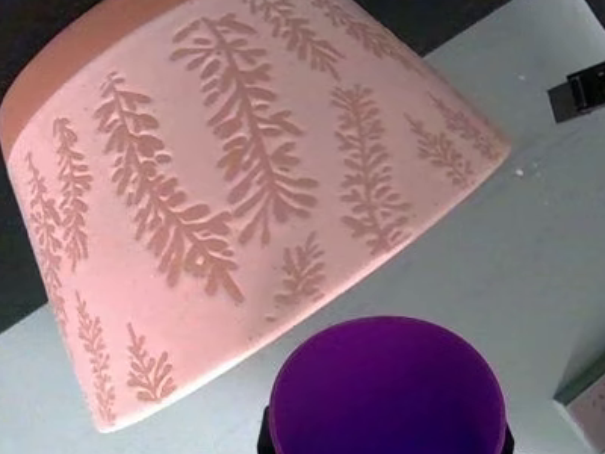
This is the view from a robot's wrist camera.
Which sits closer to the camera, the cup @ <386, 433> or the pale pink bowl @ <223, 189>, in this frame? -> The pale pink bowl is the nearer one.
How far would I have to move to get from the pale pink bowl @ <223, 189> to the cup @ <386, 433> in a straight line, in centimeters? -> Straight line: 9.3 centimeters.
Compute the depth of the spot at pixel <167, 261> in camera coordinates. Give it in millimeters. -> I'd estimate 113 millimeters.
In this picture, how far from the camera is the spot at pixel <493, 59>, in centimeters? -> I'd estimate 85.3 centimeters.
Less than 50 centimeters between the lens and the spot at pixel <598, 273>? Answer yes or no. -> no
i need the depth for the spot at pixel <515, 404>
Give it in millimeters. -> The depth is 840 millimeters.
